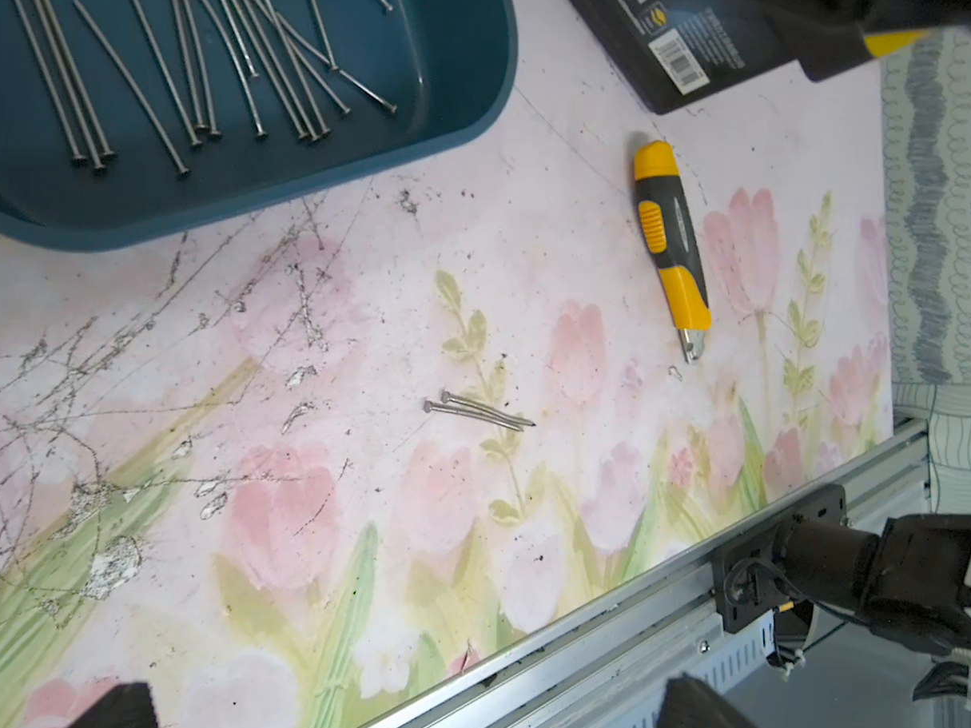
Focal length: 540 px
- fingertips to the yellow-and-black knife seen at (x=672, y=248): 37.9 cm
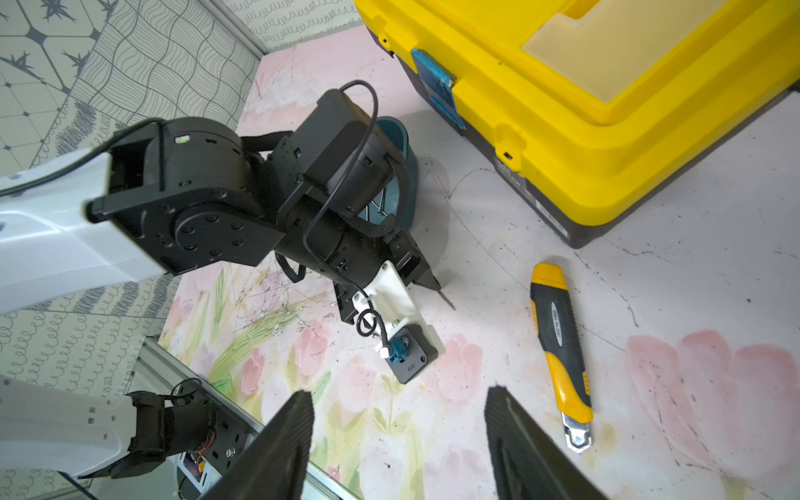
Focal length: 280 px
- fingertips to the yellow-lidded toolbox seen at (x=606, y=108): 16.9 cm
